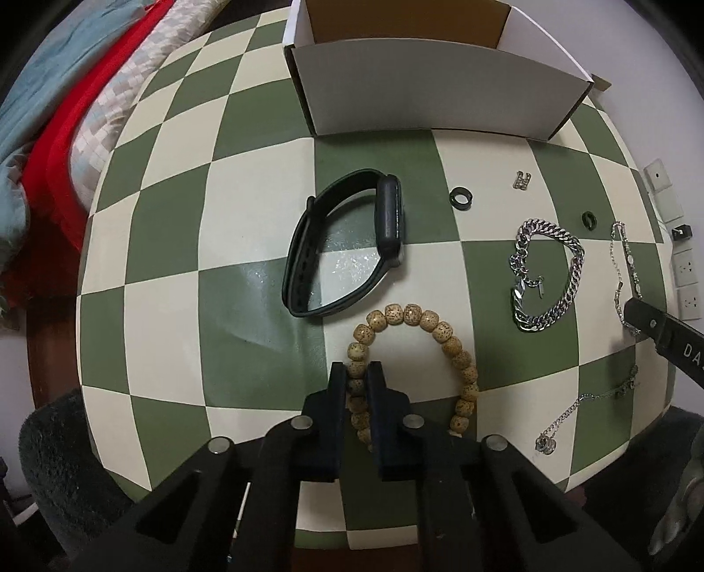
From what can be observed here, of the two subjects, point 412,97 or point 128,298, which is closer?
point 412,97

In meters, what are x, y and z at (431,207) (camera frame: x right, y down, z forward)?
(0.043, -0.050, 0.138)

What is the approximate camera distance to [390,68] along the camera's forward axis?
0.316ft

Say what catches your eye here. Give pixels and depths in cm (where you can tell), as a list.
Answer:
- clip (522, 179): 13.6 cm
- wooden bead bracelet (413, 365)
- chain bracelet (547, 275)
- watch (347, 247): 13.7 cm
- box (422, 97): 11.7 cm
- table (264, 185): 14.6 cm

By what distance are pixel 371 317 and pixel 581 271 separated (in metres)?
0.141

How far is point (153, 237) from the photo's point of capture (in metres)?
0.147

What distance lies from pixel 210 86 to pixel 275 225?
185 millimetres

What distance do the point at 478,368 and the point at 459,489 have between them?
8.6cm

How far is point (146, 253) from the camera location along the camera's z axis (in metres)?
0.146

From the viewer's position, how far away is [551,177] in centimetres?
13.7

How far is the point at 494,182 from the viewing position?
138mm

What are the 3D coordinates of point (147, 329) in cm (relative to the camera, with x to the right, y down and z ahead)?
(-13.6, 2.0, 13.9)

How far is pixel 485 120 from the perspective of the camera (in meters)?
0.131

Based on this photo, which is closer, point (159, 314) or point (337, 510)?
point (337, 510)

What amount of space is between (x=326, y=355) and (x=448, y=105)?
0.519 feet

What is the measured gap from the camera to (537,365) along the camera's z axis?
123 millimetres

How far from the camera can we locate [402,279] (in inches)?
5.26
